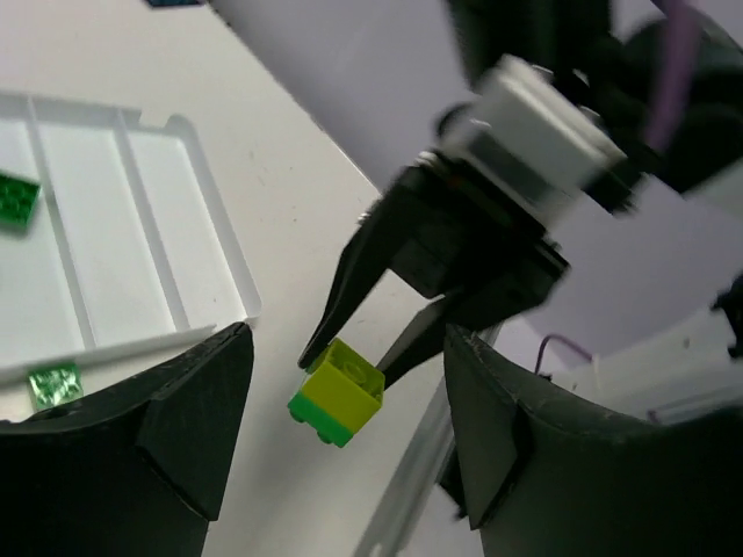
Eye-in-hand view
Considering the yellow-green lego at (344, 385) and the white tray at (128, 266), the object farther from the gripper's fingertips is the white tray.
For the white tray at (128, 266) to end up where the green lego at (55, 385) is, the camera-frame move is 9 mm left, 96 mm down and 95 mm back.
